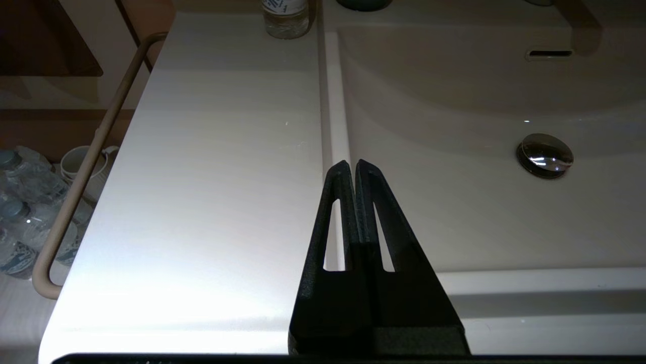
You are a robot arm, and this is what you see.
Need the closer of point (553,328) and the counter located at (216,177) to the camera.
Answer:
Point (553,328).
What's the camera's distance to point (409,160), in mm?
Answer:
About 418 millimeters.
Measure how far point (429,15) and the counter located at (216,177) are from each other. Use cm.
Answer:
About 34.0 centimeters.
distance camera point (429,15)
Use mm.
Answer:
About 422 millimeters.
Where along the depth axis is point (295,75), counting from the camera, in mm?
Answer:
About 425 millimeters.
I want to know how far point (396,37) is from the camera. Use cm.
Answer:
About 41.7 centimeters.
